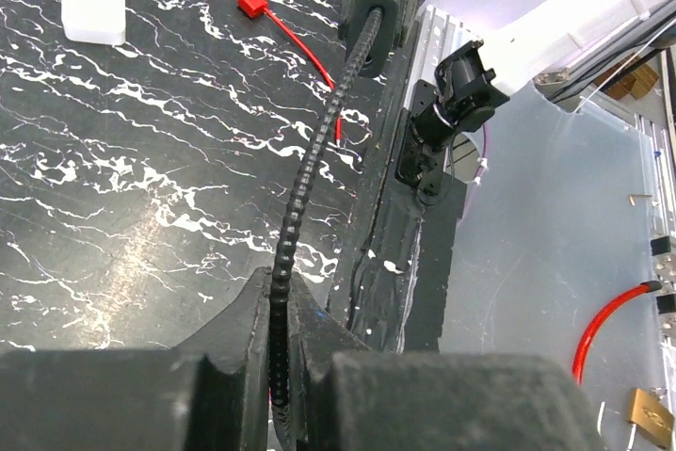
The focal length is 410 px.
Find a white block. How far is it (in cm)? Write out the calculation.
Location: (99, 31)
Edges: (62, 22), (125, 22)
Size in pixels = 125 - 62 = 63 px
Physical size ≈ 7.0 cm
Depth = focal length * physical size / size in pixels = 410 * 7.0 / 63 = 45.6 cm
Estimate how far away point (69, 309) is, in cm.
38.5
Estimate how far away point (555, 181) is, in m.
0.678
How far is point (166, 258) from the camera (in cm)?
43.1
